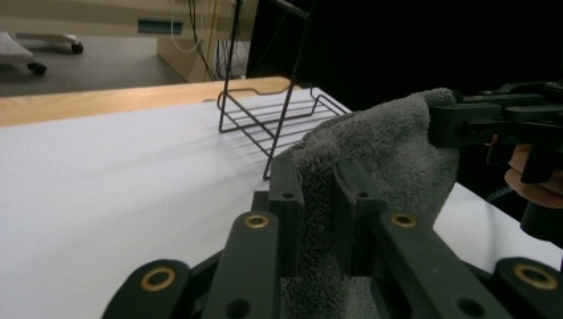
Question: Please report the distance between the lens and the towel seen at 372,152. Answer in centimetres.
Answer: 12.8 cm

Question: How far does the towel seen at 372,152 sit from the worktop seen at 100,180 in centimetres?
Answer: 27.4 cm

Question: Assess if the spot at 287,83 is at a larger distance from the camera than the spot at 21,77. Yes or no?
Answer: No

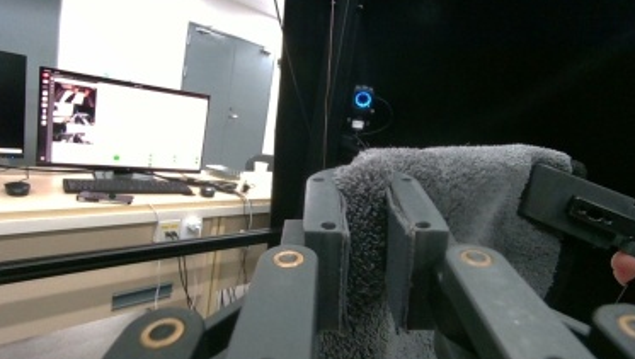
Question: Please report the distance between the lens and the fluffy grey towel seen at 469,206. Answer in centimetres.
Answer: 15.2 cm

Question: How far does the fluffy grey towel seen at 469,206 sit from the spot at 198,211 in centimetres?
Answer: 137.3 cm

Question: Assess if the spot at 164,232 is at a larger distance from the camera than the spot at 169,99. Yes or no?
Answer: No

